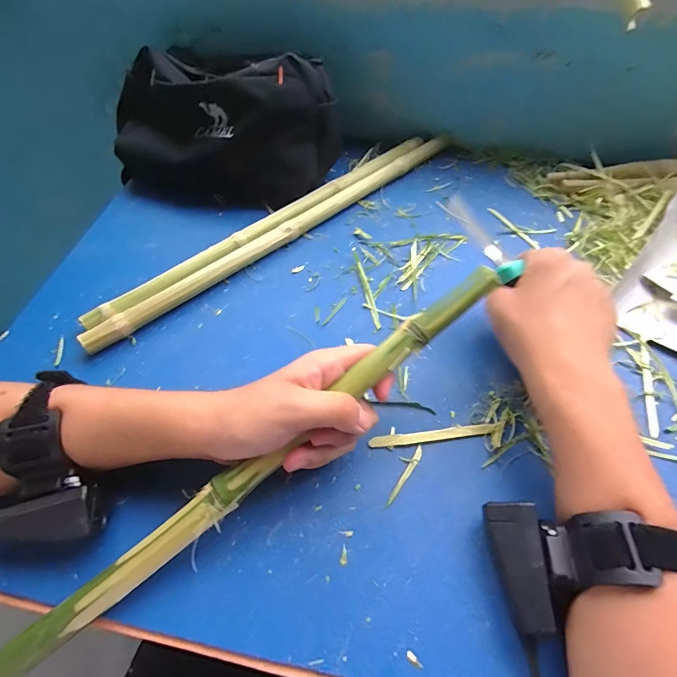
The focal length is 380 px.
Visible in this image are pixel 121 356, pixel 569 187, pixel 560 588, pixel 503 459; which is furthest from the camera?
pixel 569 187

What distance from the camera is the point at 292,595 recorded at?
24.7 cm

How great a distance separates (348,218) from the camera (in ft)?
1.508

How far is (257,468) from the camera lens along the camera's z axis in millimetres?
248

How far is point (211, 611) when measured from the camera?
0.242m

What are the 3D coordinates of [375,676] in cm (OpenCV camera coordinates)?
(2.2, 20.0, 22.5)

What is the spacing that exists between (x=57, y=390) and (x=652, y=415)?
1.497ft

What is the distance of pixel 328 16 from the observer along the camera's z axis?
1.479 feet

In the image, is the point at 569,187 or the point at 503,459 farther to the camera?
the point at 569,187

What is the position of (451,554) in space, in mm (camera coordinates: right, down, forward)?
(77, 147, 259)

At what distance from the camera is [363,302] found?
38.6 cm

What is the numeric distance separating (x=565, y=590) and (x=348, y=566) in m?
0.130

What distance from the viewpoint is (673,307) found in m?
0.372

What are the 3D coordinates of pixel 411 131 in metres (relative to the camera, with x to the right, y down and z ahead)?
(0.104, -0.293, 0.537)

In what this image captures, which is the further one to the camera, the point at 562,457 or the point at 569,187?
the point at 569,187

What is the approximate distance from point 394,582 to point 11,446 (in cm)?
25.8

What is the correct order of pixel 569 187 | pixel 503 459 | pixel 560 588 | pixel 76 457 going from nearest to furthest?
pixel 560 588
pixel 76 457
pixel 503 459
pixel 569 187

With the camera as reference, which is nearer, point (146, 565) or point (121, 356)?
point (146, 565)

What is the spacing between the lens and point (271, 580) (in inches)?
9.90

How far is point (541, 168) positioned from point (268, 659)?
602mm

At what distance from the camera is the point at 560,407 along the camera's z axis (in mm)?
244

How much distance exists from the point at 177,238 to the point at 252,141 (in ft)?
0.463

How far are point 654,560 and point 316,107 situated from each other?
46.6cm
